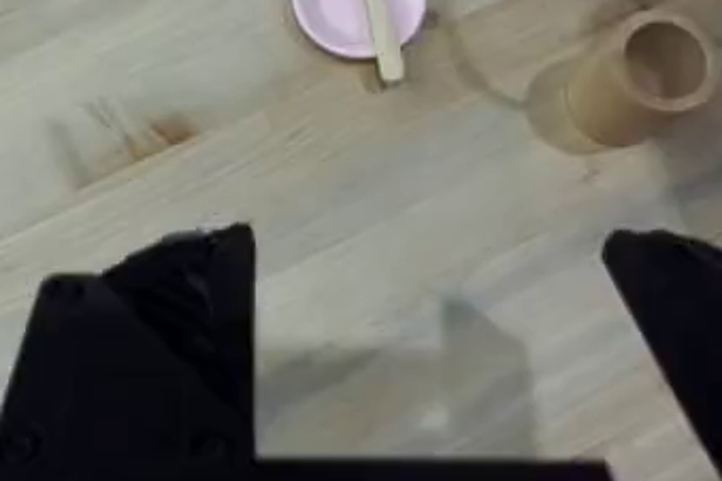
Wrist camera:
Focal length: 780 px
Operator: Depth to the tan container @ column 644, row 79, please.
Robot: 44.2 cm
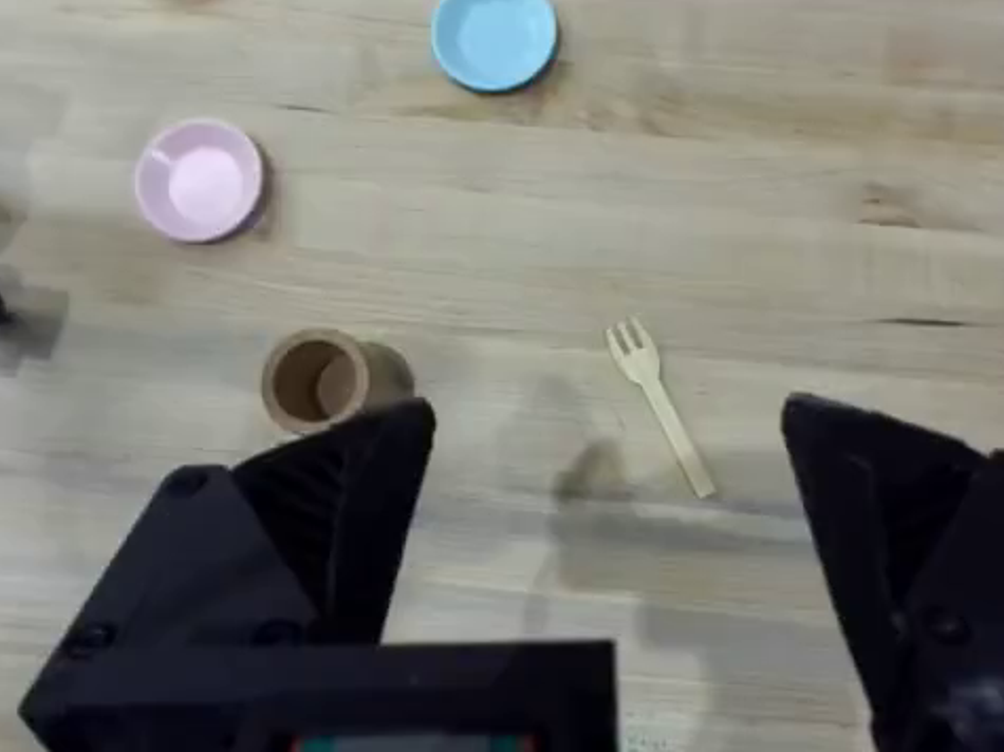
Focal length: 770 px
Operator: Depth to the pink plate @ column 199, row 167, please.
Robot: 48.0 cm
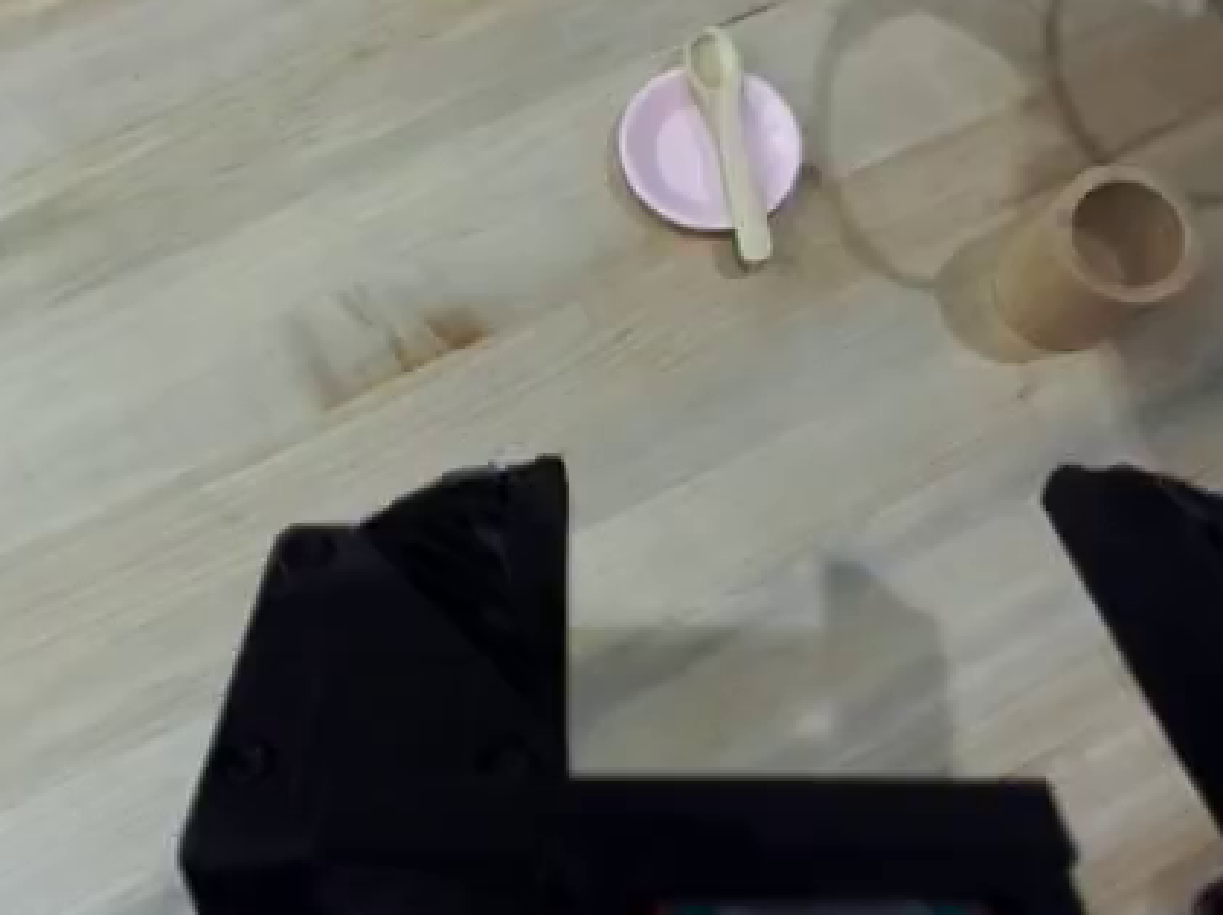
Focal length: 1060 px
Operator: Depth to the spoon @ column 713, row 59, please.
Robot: 46.4 cm
